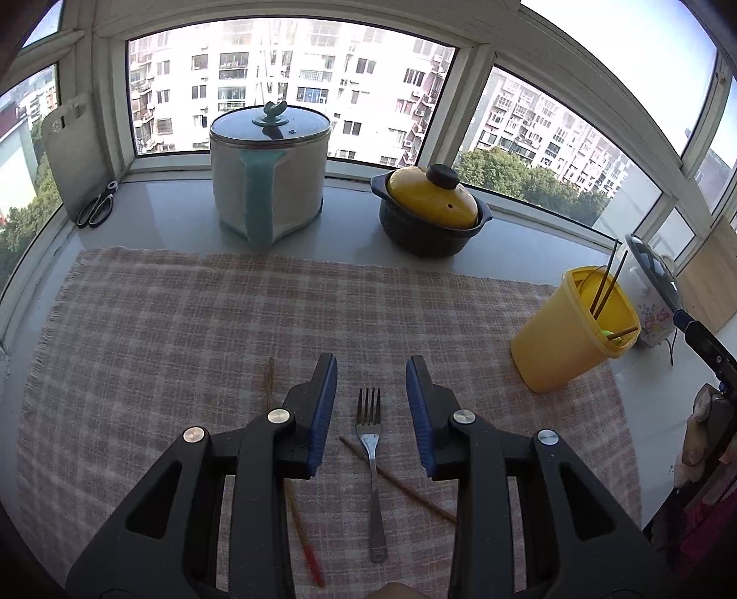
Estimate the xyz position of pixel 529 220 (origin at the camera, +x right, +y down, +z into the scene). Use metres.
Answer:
(0.403, -0.177, 0.623)

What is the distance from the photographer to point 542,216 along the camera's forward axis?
24.74 inches

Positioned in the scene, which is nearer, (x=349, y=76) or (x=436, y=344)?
(x=436, y=344)

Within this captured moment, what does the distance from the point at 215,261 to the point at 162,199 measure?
220 millimetres

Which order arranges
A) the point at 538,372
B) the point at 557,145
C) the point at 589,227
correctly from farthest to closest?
the point at 589,227
the point at 557,145
the point at 538,372

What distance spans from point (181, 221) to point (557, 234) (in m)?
0.851

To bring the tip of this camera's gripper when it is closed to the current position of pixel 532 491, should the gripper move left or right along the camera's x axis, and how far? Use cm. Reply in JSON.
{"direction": "right", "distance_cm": 4.2}

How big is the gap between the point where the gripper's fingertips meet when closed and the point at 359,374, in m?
0.169

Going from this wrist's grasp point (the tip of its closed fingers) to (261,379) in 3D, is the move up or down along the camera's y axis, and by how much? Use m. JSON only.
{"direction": "down", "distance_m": 0.054}

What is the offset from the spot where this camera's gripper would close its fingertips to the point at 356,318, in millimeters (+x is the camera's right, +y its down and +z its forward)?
(-15, -3, 203)

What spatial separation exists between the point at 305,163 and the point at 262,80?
9.92 inches

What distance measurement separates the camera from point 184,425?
0.208 m

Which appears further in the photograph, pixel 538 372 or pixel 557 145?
pixel 557 145

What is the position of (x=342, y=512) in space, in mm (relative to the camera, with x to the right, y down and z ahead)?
(-24, 199, 197)

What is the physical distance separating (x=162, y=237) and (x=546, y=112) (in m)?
0.760

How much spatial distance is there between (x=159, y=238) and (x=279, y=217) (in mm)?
204

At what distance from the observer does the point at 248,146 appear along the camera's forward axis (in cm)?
26.6

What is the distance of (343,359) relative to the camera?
11.71 inches

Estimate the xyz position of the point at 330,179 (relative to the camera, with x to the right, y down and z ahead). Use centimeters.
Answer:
(-7.5, -21.6, 51.6)

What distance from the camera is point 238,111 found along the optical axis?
1.066 feet

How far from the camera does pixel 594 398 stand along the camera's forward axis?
326mm

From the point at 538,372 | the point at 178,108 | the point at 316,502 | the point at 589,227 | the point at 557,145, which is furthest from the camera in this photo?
the point at 589,227

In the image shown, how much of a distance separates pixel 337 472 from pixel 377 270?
0.259 meters

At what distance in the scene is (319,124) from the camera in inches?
12.88

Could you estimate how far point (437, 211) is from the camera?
0.366 m

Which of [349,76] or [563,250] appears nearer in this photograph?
[349,76]

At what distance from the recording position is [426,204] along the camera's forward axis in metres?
0.367
